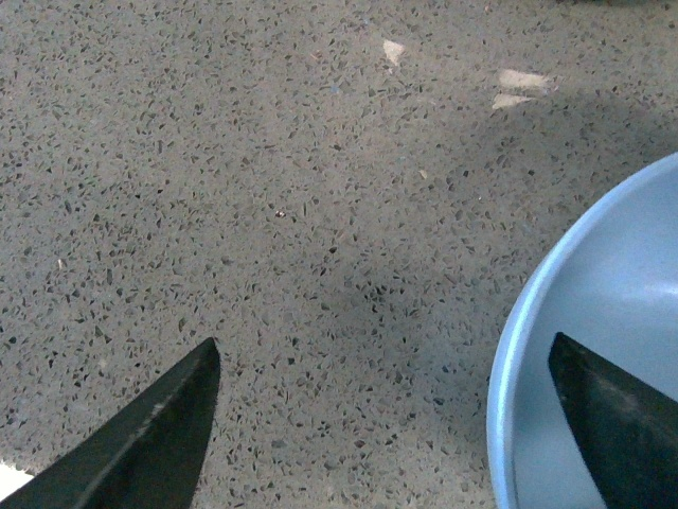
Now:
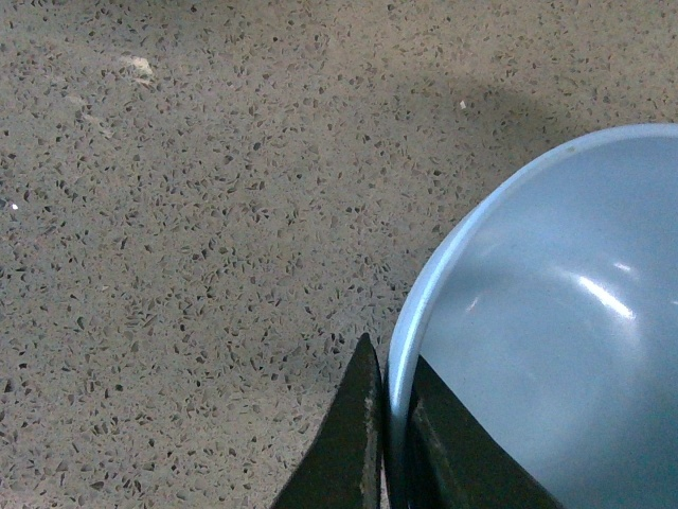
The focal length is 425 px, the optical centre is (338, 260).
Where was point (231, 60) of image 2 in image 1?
out of view
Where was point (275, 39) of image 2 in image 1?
out of view
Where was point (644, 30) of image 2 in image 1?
out of view
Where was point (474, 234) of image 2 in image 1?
moved
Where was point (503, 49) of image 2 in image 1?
out of view
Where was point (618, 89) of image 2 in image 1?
out of view
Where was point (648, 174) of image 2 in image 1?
out of view
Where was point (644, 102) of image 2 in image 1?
out of view
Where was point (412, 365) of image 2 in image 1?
on the gripper
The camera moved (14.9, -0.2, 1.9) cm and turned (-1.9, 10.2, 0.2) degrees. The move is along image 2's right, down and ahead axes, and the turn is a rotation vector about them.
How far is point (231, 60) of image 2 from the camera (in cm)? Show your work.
In image 1: out of view, so can't triangulate
Depth by eye ≈ 15.3 cm
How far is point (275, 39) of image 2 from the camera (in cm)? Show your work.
In image 1: out of view, so can't triangulate
Depth by eye ≈ 15.7 cm
